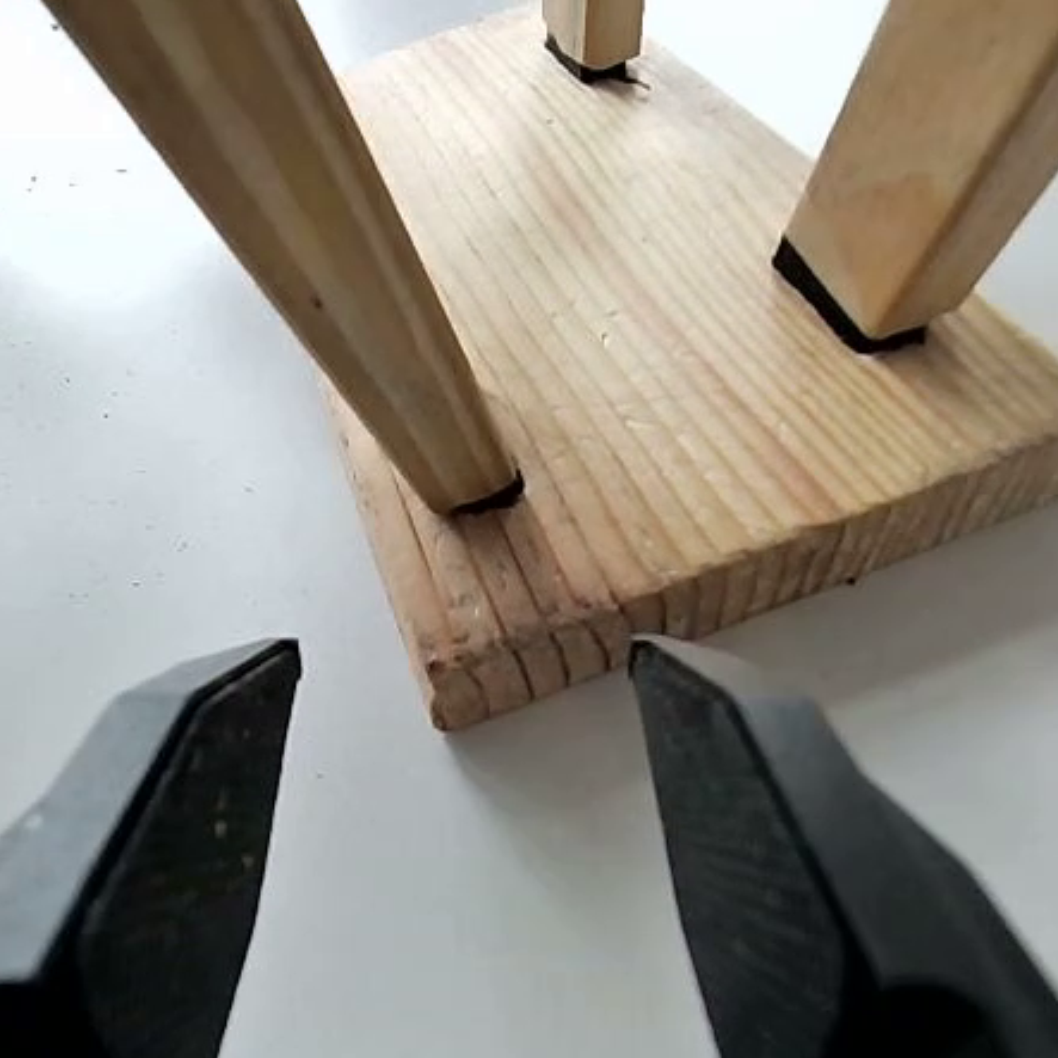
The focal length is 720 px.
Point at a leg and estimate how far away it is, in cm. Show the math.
Position in the image: (347, 285)
Endpoints: (248, 271), (378, 174)
Size in pixels = sqrt((378 - 248)^2 + (271 - 174)^2) = 162 px
Actual size ≈ 2.1 cm
Distance from the camera = focal length * actual size / size in pixels = 720 * 2.1 / 162 = 9.3 cm
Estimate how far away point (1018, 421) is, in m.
0.134
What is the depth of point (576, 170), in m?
0.201
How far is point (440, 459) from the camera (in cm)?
13.1
